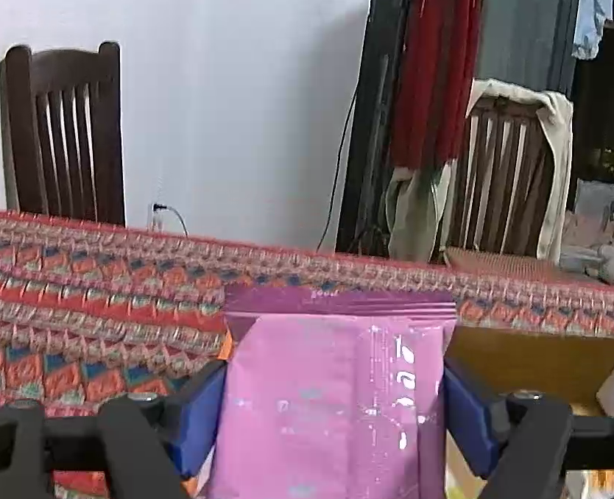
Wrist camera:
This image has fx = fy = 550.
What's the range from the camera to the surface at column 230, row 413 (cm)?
12.6 cm
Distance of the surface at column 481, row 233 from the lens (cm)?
165.9 cm
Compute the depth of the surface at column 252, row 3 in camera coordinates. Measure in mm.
1734 mm
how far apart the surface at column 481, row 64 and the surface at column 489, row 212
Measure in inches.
25.3 in
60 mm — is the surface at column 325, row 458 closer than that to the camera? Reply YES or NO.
NO
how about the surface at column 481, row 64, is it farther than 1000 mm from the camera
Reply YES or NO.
YES
